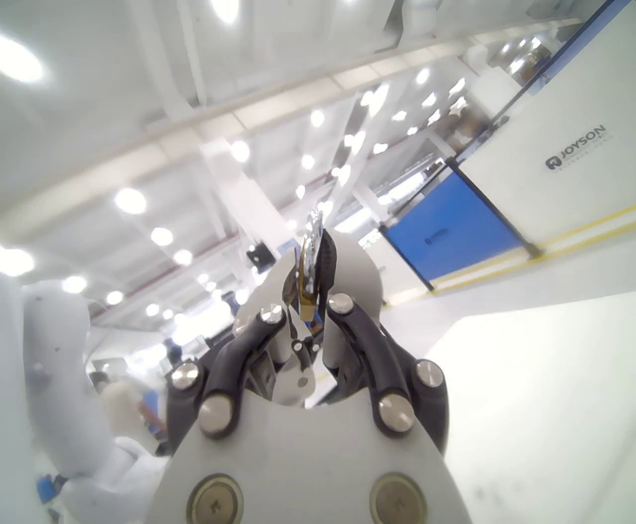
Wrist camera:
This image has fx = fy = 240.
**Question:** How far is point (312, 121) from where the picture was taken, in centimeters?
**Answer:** 347.7 centimeters

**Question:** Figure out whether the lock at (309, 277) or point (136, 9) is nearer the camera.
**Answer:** The lock at (309, 277)

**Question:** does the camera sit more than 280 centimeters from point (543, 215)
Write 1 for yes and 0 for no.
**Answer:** 0

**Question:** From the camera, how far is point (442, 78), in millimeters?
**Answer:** 4286 millimeters

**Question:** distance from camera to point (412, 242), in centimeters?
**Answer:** 312.1 centimeters

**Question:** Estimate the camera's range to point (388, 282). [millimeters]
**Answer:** 4129 millimeters

